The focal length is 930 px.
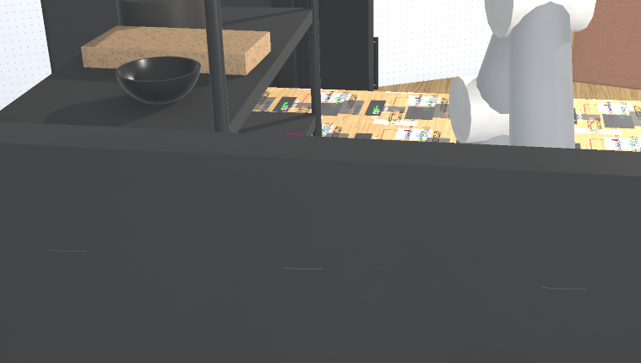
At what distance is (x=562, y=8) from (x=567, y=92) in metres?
0.107

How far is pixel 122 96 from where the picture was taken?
0.938 metres

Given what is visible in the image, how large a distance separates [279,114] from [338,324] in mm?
1006

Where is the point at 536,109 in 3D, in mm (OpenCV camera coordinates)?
(240, -80, 1033)

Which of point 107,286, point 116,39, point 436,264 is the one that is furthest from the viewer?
point 116,39

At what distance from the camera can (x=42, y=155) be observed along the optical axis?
1.047 ft

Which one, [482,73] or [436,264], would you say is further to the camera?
[482,73]

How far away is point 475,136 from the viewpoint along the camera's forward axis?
1.274m

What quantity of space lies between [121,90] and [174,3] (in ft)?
0.639

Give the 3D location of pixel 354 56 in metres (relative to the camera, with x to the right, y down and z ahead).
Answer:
(0.075, -0.276, 2.057)

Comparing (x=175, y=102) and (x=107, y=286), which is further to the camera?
(x=175, y=102)

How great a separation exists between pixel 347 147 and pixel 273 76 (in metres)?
0.733

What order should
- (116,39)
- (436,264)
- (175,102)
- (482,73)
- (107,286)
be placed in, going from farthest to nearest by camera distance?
1. (482,73)
2. (116,39)
3. (175,102)
4. (107,286)
5. (436,264)

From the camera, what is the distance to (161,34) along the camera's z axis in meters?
1.061

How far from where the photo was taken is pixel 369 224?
305 mm

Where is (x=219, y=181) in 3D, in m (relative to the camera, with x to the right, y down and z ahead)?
(-0.034, 0.000, 0.310)

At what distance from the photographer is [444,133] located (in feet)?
5.548

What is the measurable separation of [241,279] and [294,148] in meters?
0.051

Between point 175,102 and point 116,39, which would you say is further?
point 116,39

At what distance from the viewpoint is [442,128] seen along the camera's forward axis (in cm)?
171.5

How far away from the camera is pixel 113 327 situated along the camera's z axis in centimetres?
34.4

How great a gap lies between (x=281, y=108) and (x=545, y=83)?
2.835ft

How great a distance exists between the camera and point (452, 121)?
52.48 inches
